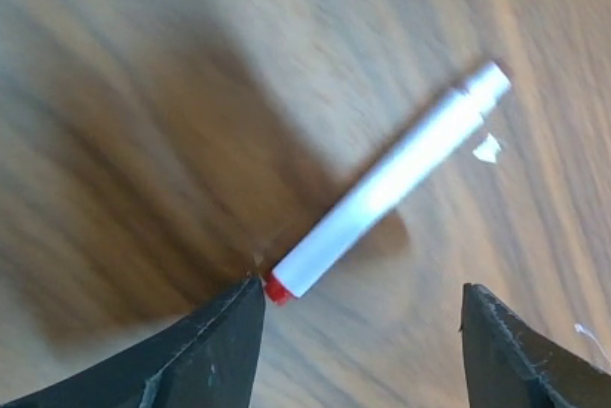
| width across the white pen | 0.012 m |
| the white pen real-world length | 0.087 m |
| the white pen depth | 0.153 m |
